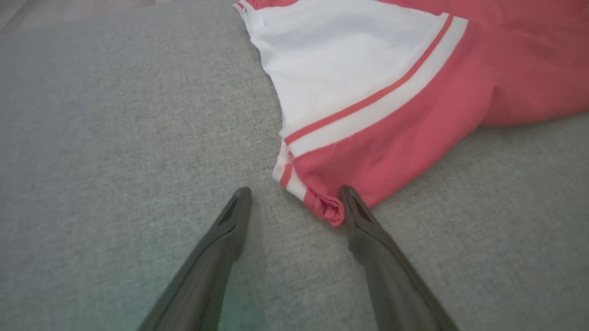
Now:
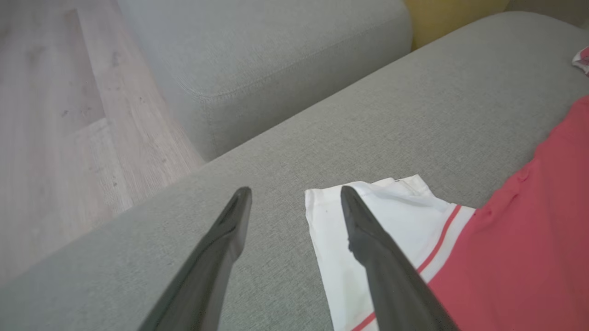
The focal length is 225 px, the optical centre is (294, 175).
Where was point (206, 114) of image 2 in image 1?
out of view
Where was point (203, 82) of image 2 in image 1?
out of view
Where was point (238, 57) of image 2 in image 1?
out of view
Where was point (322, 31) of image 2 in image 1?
out of view
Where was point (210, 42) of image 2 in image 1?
out of view
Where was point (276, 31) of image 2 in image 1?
out of view
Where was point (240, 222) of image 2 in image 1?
on the gripper
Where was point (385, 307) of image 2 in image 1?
on the gripper
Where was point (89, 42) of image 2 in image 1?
out of view
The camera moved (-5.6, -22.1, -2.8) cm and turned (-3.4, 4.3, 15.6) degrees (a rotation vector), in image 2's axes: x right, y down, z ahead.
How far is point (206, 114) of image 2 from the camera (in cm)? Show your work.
Match in image 1: out of view, so can't triangulate
Depth ~ 40.2 cm
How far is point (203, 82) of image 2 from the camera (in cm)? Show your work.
Match in image 1: out of view, so can't triangulate
Depth ~ 39.9 cm
